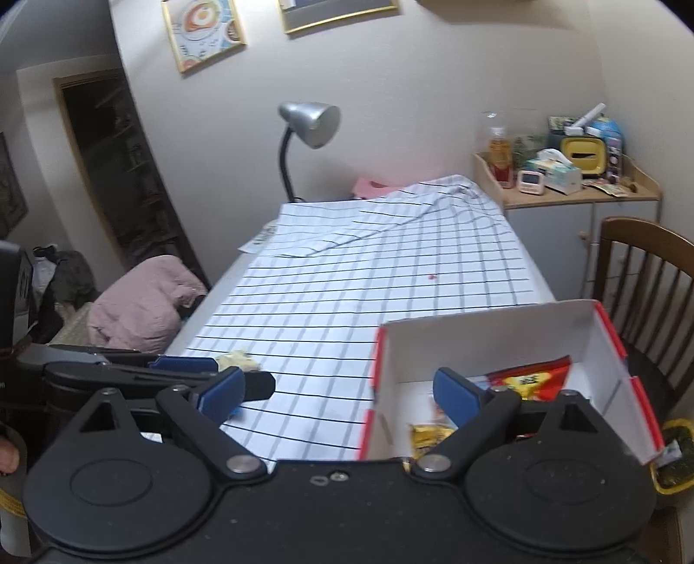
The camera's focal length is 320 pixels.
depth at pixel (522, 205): 74.2 cm
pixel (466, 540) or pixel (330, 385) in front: pixel (466, 540)
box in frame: true
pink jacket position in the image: (142, 304)
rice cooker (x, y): no rice cooker visible
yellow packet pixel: (429, 434)
